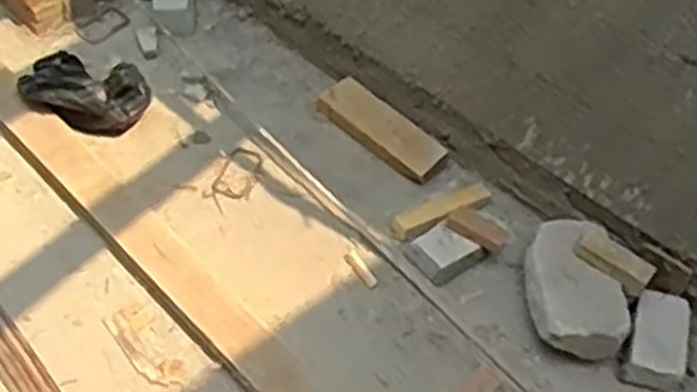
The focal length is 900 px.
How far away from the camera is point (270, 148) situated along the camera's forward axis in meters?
2.10

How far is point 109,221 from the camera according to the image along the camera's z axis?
1.88 meters

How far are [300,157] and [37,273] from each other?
2.168 feet

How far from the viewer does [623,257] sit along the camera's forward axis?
5.991 feet

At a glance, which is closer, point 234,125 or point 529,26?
point 529,26

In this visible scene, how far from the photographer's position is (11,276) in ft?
5.85

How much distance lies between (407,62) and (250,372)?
822mm

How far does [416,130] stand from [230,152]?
0.44 m

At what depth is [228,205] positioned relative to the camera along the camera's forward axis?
199.3 cm

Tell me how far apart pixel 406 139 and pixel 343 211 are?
0.765ft

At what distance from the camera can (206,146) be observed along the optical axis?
209.3 centimetres

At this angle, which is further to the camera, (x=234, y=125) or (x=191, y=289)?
(x=234, y=125)

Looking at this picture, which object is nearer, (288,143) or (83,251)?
(83,251)

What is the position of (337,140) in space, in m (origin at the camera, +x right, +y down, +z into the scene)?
(-0.027, -0.133, 2.187)

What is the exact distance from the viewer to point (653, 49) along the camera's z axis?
5.391ft

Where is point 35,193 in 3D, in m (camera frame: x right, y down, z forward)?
(-0.691, -0.006, 1.937)

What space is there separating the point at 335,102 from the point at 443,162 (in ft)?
0.95

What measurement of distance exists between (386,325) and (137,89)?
844mm

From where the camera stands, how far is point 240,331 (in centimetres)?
176.2

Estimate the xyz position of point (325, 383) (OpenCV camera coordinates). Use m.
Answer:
(-0.043, 0.354, 1.687)

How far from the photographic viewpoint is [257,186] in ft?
6.66
